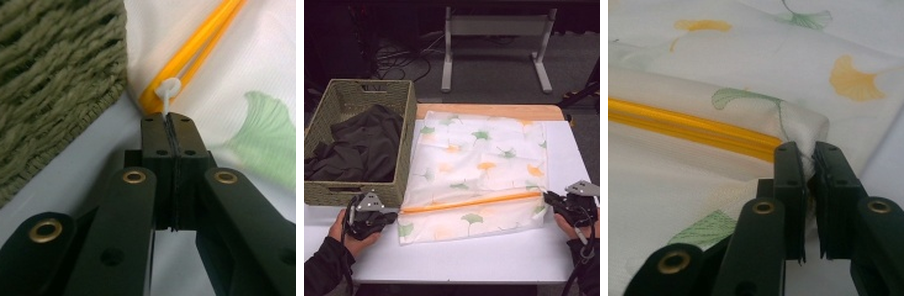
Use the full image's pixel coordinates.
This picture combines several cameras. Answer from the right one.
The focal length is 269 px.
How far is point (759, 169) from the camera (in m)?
0.15
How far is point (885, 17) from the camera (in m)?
0.24
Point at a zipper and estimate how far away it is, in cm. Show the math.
Location: (645, 116)
Edges: (647, 130), (652, 108)
Span in the image = √((652 − 647)² + (130 − 108)²) = 23 px
Actual span ≈ 1.4 cm
Distance = focal length × actual span / span in the image = 269 × 1.4 / 23 = 16.4 cm
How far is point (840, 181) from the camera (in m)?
0.08
